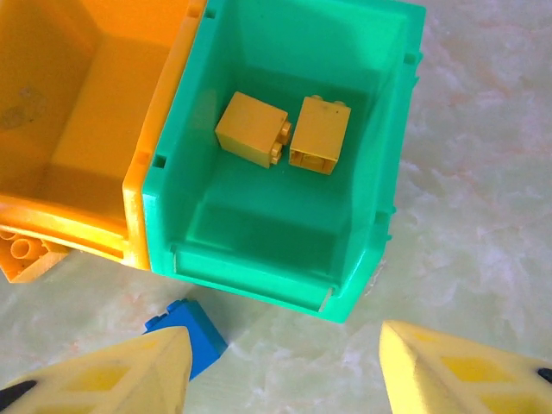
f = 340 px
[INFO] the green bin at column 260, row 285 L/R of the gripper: left
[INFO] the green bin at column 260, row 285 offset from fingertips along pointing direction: 3.5 inches
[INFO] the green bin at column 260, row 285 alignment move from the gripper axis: 0.5 inches left and 2.0 inches down
